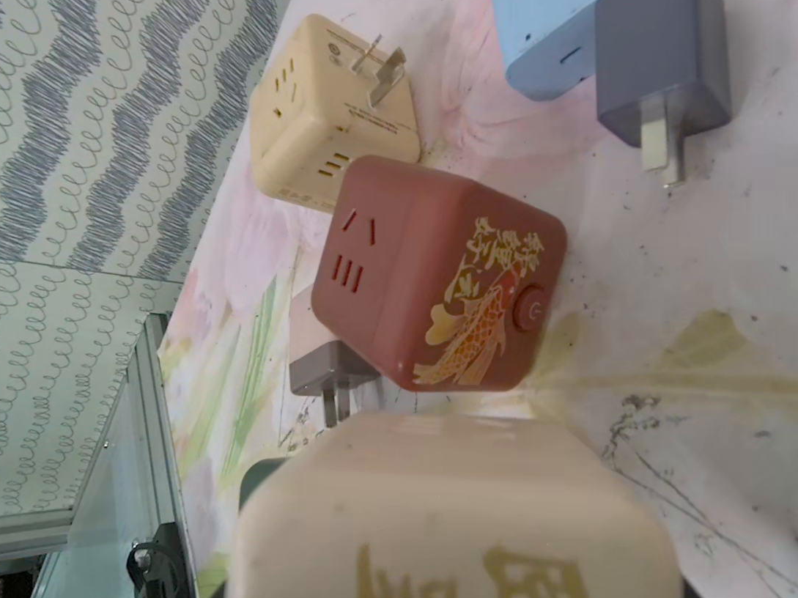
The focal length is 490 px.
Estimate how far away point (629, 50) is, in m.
0.129
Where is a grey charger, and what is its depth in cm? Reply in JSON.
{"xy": [665, 45], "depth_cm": 12.2}
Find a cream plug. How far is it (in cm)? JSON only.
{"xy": [451, 562], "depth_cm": 5.8}
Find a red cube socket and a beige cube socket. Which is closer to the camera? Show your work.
Red cube socket: pixel (436, 272), depth ≈ 12.9 cm
Beige cube socket: pixel (330, 105), depth ≈ 19.4 cm
Comparison: 12.9 < 19.4
Closer: red cube socket
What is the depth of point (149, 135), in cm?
41.5
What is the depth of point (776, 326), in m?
0.120
